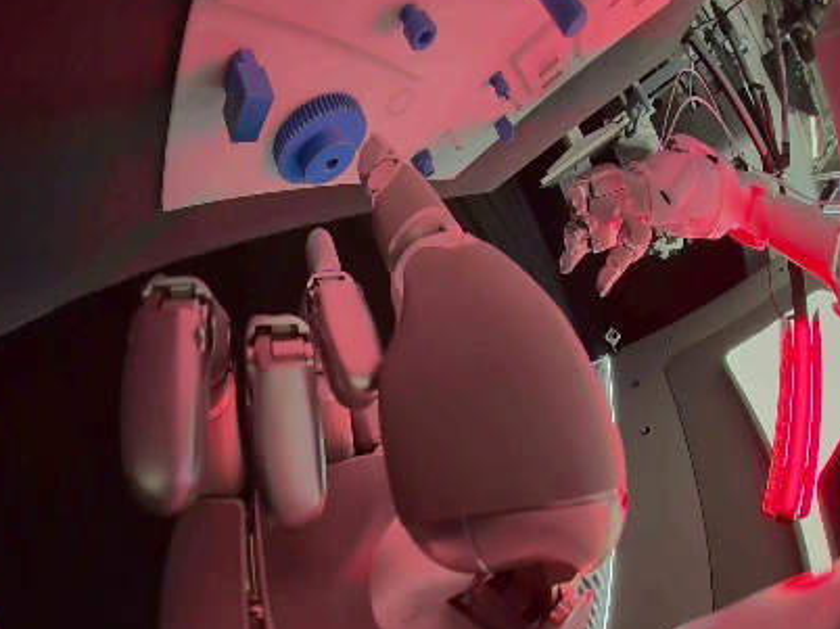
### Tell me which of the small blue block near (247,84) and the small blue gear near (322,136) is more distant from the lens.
small blue gear

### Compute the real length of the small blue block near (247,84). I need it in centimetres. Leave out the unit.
3.0

